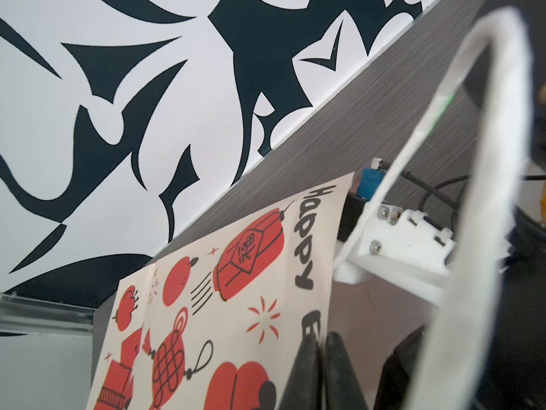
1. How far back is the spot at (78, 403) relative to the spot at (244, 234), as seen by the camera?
about 307 millimeters
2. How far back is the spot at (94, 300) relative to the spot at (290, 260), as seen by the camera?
about 416 millimeters
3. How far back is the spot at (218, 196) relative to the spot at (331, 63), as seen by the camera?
about 79 millimeters
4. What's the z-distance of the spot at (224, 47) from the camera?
about 361 millimeters
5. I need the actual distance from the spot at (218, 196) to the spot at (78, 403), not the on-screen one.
about 361 millimeters
